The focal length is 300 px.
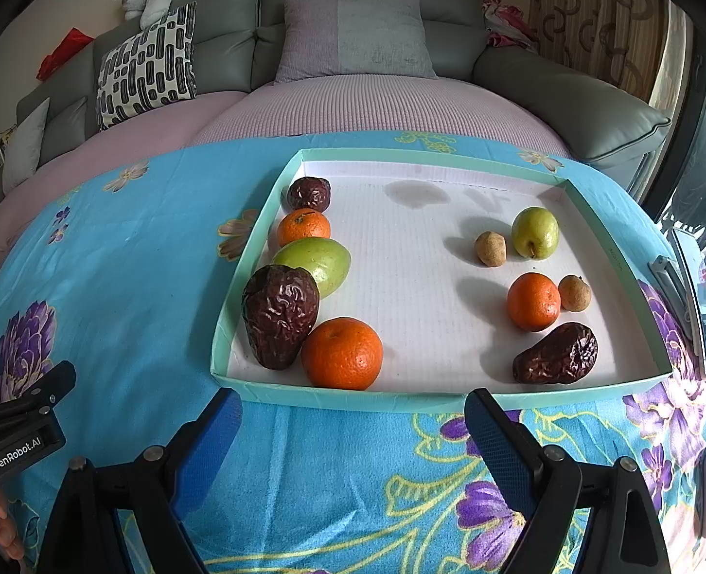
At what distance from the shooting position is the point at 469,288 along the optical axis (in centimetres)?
18.9

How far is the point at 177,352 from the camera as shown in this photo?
162mm

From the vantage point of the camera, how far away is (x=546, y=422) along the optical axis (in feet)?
0.427

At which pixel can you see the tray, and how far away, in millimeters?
(332, 397), 124 millimeters

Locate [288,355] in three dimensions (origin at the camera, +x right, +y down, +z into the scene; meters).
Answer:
(-0.032, 0.033, 0.142)

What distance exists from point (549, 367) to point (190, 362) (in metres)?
0.206

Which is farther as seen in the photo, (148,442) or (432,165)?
(432,165)

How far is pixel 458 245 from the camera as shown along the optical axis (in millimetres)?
215

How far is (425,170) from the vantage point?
27.2 cm

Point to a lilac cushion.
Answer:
[352, 33]

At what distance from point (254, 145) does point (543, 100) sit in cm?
62.3

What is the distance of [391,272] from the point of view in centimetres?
19.8

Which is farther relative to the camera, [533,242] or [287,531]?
[533,242]

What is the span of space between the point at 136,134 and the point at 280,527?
0.781 m

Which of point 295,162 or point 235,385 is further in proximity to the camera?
point 295,162

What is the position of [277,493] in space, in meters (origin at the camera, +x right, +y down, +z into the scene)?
(-0.036, 0.097, 0.113)

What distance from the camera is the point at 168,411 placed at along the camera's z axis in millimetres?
137

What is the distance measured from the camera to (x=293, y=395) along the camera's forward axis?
0.413 feet

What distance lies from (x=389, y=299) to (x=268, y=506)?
13.6 centimetres
